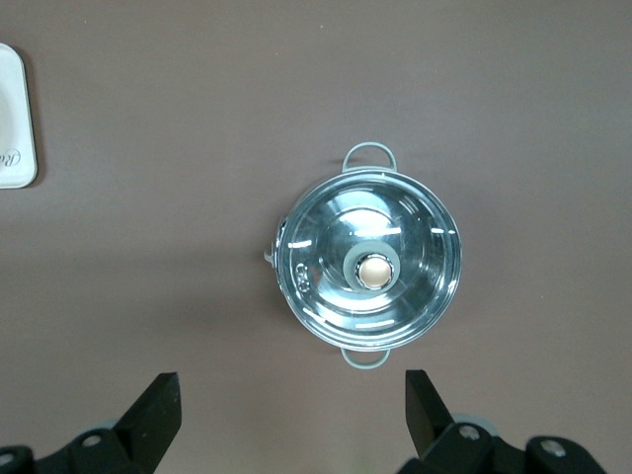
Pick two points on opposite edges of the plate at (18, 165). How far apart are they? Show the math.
Physical size ≈ 20.2 cm
Opposite edges: (18, 55), (18, 187)
Size in pixels = 187 - 55 = 132 px
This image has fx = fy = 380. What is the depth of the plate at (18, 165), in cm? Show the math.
Depth = focal length × physical size / size in pixels = 380 × 20.2 / 132 = 58.2 cm
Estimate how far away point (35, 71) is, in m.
0.594
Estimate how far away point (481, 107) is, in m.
0.595
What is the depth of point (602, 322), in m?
0.641
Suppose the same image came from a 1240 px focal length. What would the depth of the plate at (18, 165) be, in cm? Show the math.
Depth = focal length × physical size / size in pixels = 1240 × 20.2 / 132 = 189.8 cm
